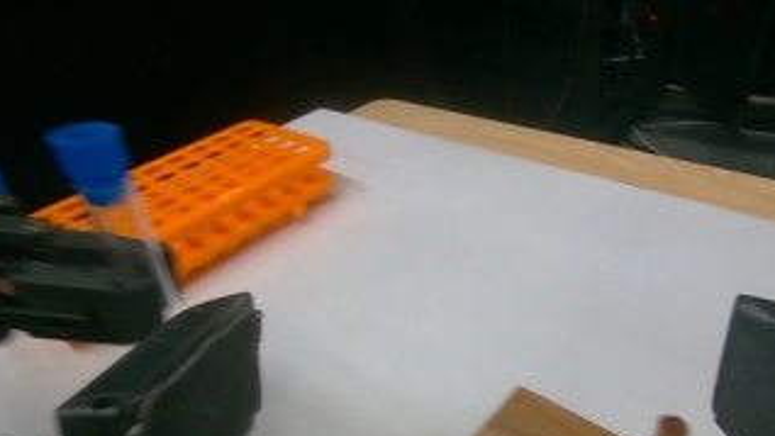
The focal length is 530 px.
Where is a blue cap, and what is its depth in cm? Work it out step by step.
Position in the image: (86, 142)
Endpoints: (79, 123), (106, 204)
Apparent size = √((106 - 79)² + (204 - 123)²) = 85 px
Actual size ≈ 2.2 cm
Distance from the camera = focal length × actual size / apparent size = 530 × 2.2 / 85 = 13.7 cm
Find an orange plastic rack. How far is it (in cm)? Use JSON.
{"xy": [242, 181], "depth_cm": 39.7}
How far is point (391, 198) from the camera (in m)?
0.447
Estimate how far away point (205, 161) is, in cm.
43.6
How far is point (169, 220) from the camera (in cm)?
36.3
